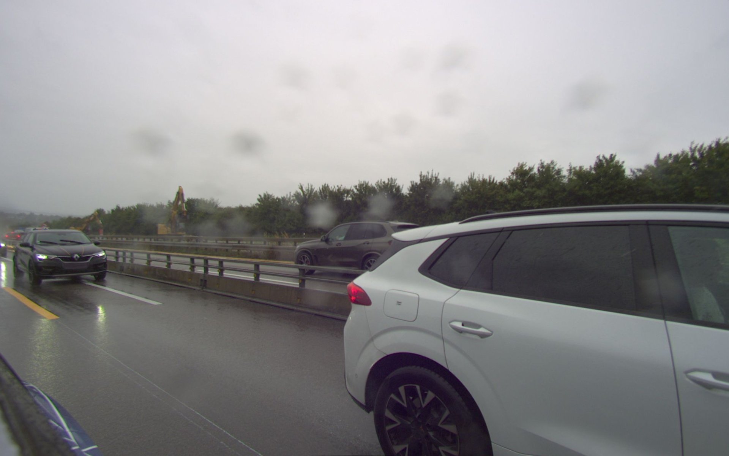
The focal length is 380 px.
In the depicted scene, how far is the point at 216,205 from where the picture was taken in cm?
7735

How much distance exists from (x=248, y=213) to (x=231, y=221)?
3.88 m

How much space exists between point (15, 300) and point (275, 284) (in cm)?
573

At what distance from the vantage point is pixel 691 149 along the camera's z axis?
96.3 ft

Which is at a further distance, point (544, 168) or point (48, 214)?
point (48, 214)

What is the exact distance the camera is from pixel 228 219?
230ft

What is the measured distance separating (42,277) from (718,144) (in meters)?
40.7

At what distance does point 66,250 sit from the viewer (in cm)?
1128

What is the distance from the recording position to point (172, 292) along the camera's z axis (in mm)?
10403

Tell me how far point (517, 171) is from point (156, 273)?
3494cm

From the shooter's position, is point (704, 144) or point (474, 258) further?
point (704, 144)

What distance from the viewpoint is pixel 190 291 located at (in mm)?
9796

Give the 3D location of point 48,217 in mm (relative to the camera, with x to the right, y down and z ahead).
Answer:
(-48543, -1404, 59230)

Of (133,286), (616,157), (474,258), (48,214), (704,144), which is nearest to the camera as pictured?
(474,258)

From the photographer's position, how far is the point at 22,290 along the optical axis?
9786 millimetres

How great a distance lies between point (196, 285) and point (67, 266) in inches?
188

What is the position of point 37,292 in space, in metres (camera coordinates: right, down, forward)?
(-7.99, 1.59, 9.41)

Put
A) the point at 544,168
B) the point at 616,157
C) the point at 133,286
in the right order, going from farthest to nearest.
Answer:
the point at 544,168, the point at 616,157, the point at 133,286

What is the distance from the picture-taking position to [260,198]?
64.6 meters

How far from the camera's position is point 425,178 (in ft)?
149

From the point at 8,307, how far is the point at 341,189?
1859 inches

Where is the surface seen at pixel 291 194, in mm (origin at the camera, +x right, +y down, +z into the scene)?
(-11177, -5187, 62585)

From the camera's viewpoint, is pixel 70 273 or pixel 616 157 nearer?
pixel 70 273
